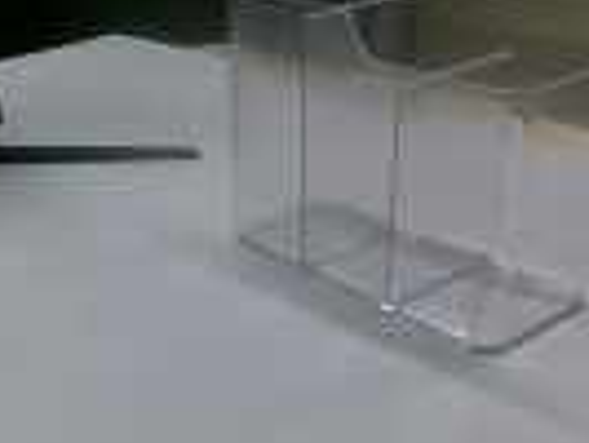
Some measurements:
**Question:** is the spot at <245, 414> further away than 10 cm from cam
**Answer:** yes

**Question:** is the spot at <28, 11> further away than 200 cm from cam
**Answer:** no

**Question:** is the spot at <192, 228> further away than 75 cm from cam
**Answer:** no

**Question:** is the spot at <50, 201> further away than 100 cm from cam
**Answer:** no

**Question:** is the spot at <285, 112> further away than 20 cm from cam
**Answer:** yes

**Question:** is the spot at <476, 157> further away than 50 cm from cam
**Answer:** no

